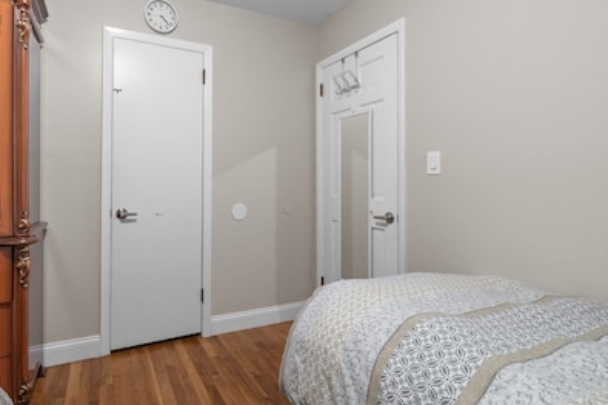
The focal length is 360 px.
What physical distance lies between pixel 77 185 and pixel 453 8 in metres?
2.44

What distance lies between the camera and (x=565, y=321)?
1.24 meters

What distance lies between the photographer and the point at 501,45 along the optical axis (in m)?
1.83

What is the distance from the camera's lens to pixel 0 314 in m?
1.38

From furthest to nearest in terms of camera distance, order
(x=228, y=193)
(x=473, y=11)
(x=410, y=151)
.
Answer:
(x=228, y=193), (x=410, y=151), (x=473, y=11)

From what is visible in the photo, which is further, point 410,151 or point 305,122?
point 305,122

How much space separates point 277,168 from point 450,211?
137 cm

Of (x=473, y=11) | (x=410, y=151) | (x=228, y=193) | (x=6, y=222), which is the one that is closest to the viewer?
(x=6, y=222)

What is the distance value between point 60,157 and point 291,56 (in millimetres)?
1951

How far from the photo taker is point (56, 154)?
205cm

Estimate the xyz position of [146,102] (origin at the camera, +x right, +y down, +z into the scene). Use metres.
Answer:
(-1.12, -0.71, 2.36)

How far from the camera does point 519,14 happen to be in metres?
1.75

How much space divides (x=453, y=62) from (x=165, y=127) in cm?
185

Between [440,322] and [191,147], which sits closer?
[440,322]

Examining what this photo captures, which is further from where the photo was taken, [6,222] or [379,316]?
[6,222]

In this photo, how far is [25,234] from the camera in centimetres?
143

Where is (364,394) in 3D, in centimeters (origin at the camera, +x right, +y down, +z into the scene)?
(14, 50, 101)

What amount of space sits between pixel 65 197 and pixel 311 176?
1.90 meters

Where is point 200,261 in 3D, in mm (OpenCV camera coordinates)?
(-800, 432, 2654)

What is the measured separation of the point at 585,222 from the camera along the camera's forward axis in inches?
63.8

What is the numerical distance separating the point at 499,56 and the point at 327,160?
4.71 ft

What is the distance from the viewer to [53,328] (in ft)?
6.90

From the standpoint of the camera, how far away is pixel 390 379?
0.97 m
